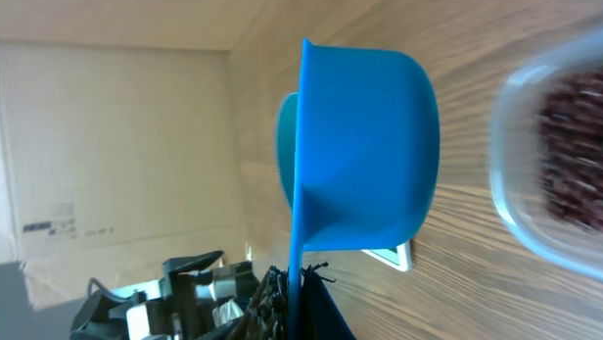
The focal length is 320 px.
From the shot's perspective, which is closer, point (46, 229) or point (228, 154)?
point (46, 229)

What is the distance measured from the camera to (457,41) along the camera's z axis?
284 mm

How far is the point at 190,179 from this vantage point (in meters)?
1.086

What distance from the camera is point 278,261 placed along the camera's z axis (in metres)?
0.887

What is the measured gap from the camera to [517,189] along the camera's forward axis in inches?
7.42

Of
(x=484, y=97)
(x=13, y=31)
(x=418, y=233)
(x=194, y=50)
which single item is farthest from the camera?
(x=194, y=50)

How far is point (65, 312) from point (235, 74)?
2.930 feet

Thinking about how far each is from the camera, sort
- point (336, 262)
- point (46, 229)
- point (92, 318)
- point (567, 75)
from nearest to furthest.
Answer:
point (567, 75)
point (92, 318)
point (336, 262)
point (46, 229)

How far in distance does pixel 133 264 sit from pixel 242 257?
1.200ft

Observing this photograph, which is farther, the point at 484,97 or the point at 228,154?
the point at 228,154

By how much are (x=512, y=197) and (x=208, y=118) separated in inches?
40.96

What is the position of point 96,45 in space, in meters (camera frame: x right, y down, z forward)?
(-0.579, -0.351, 0.887)

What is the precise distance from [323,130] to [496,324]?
0.295 metres

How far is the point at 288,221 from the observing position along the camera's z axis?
0.772 metres

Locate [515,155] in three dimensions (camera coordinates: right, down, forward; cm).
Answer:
(12.7, -0.9, 18.7)

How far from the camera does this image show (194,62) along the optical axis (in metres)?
1.066

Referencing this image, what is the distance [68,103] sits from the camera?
0.884 meters

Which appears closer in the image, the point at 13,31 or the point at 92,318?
the point at 92,318

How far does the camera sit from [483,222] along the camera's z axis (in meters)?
0.284

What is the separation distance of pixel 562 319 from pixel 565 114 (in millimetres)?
162

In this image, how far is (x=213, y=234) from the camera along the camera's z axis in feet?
3.724

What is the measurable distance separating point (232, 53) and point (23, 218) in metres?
0.774

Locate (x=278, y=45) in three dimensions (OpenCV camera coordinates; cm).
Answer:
(-4.9, -26.7, 68.2)
